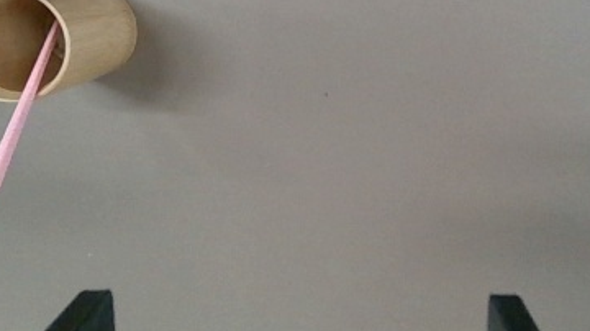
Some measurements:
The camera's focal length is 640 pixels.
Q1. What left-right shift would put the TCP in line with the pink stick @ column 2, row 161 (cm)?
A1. left 18.8 cm

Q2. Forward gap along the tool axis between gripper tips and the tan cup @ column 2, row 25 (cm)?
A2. 32.0 cm

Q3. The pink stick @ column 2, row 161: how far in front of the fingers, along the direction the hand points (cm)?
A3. 20.3 cm

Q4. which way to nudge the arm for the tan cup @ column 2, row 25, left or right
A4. left

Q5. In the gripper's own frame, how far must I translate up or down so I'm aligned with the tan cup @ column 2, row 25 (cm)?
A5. up 6.3 cm

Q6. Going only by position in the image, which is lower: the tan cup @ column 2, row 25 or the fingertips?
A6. the fingertips

